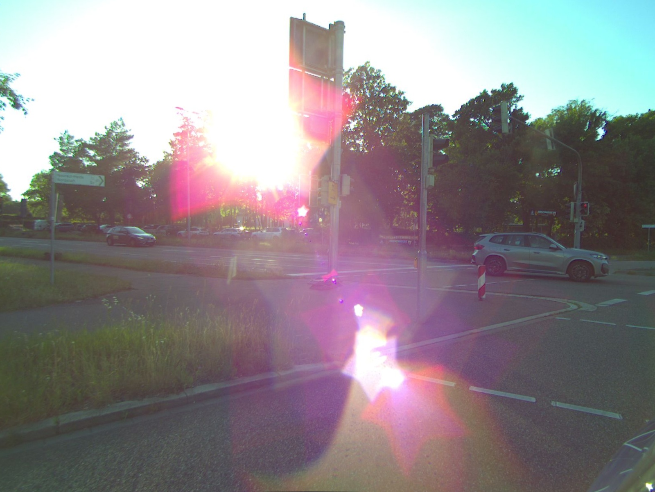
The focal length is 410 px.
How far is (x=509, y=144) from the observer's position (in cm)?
4326

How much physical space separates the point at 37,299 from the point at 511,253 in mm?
14458

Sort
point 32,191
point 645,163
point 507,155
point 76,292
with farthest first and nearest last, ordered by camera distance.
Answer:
1. point 32,191
2. point 645,163
3. point 507,155
4. point 76,292

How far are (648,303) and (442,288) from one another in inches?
175

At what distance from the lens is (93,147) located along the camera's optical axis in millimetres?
51959

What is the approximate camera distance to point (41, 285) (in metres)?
8.00

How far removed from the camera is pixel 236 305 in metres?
7.75

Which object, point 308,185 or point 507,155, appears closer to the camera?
point 308,185

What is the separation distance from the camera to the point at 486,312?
8.07 meters

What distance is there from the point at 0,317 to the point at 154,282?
4.57m

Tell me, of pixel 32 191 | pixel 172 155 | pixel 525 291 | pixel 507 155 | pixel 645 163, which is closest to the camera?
pixel 525 291

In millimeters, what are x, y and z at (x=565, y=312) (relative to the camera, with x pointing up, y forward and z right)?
(-1267, 8265, 4697)

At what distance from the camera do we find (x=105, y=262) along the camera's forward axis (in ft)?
52.2

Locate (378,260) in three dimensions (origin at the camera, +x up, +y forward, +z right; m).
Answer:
(-0.70, 20.61, 2.56)

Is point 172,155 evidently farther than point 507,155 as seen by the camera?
Yes

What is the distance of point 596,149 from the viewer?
40757 mm

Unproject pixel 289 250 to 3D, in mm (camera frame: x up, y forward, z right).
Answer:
(-261, 26093, -2473)

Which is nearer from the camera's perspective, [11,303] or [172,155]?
[11,303]

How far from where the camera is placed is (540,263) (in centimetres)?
1478

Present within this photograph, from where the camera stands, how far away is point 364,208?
40378 mm

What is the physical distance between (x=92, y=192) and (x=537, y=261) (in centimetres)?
5607

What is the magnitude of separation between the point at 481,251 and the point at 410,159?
155ft

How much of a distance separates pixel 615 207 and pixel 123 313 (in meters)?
48.9
